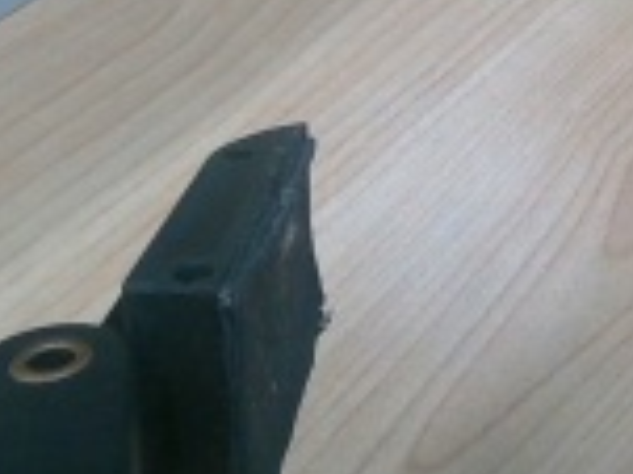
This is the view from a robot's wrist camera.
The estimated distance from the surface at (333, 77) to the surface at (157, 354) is 150 millimetres.
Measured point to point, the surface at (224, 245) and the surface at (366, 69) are 144 millimetres apart.
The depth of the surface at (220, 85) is 223 millimetres.
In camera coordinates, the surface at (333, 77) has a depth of 219 millimetres.
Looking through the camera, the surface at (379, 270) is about 187 millimetres away.
